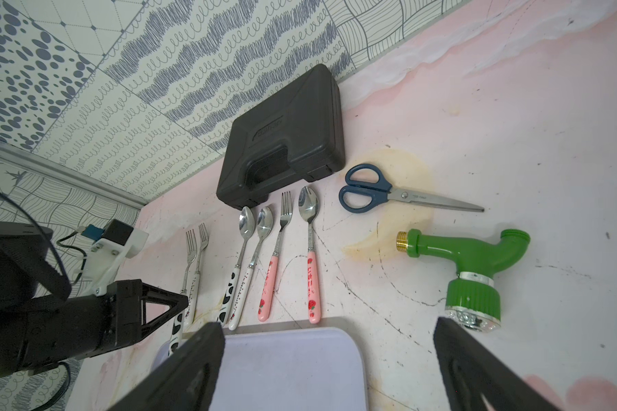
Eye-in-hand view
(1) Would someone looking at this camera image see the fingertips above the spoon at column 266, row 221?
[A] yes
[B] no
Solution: B
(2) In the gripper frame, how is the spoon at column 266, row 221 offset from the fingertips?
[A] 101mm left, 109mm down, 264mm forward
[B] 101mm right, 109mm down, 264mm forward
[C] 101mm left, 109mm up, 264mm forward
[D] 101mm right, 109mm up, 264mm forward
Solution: A
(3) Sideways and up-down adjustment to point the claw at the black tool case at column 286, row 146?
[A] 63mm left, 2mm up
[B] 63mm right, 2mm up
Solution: A
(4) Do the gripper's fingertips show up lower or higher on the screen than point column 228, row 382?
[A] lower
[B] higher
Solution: B
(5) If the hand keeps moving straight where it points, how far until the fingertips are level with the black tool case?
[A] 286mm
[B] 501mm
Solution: A
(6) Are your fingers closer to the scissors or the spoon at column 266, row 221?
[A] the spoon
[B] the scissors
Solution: B
